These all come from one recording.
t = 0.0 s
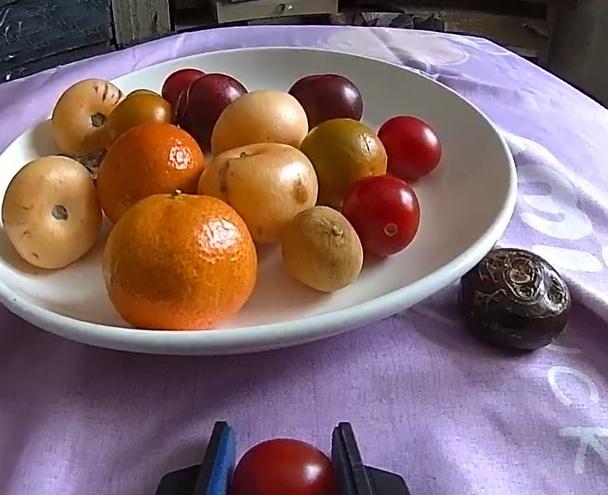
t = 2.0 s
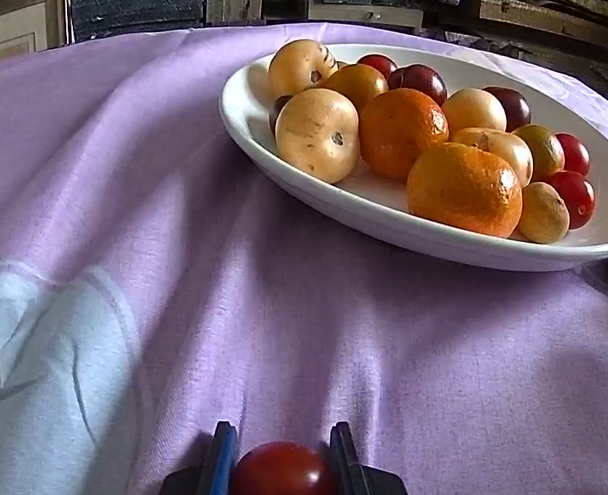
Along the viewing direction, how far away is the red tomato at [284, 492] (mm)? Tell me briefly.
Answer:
Estimated at 94mm.
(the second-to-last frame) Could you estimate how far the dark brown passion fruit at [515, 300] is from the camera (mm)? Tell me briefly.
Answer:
Roughly 143mm.
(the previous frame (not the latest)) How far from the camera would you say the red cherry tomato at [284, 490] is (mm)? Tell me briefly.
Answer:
Roughly 93mm.
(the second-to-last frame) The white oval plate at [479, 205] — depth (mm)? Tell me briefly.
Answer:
173mm, roughly.
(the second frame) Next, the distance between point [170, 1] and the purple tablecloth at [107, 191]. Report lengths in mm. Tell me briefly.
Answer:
1170mm or so.
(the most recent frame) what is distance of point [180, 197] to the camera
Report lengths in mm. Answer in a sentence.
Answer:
The camera is 196mm from point [180, 197].
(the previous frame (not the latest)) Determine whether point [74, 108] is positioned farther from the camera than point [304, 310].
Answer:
yes
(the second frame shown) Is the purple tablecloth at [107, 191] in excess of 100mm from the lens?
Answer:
yes
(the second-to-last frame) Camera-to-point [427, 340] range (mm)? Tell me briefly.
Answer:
About 153mm.
